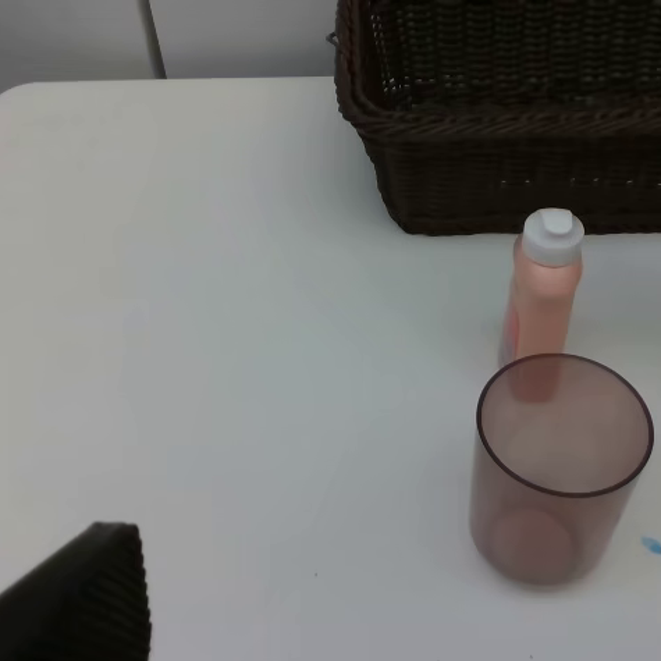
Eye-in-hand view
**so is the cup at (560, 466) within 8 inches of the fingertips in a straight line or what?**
No.

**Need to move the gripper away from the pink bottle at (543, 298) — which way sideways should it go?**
Left.

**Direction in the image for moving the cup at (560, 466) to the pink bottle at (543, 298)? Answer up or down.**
Up.

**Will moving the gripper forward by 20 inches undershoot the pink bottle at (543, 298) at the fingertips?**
No.

